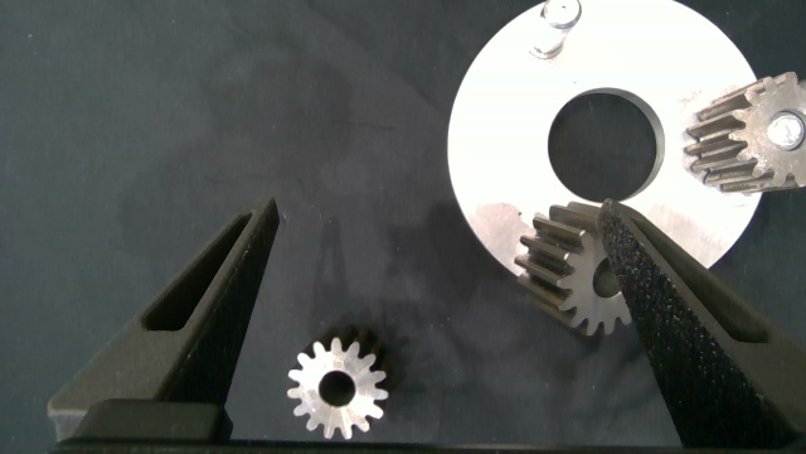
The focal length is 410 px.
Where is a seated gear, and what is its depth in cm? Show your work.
Pixel: (749, 133)
Edges: (744, 86), (744, 192)
Apparent size = 192 - 86 = 106 px
Actual size ≈ 4.2 cm
Distance = focal length * actual size / apparent size = 410 * 4.2 / 106 = 16.2 cm
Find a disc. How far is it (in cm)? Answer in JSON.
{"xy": [505, 126], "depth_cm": 18.0}
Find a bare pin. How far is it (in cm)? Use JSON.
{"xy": [553, 25], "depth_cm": 15.9}
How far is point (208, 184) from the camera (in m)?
0.194
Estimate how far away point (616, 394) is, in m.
0.185
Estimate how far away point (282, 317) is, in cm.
19.2
